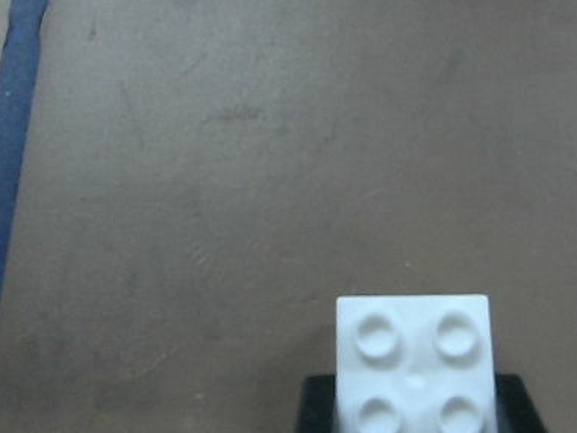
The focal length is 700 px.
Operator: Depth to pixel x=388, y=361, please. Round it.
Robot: 15 cm
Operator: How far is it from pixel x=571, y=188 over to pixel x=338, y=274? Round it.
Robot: 6 cm
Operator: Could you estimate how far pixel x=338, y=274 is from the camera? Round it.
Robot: 17 cm
